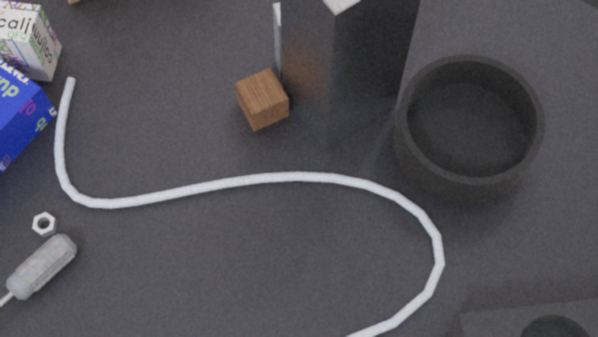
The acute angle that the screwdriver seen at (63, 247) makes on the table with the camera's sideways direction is 47°.
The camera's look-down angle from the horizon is 67°.
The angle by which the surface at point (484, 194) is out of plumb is 1°.
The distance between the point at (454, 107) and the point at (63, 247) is 27 cm.
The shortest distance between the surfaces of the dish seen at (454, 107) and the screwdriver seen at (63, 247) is 21 cm.
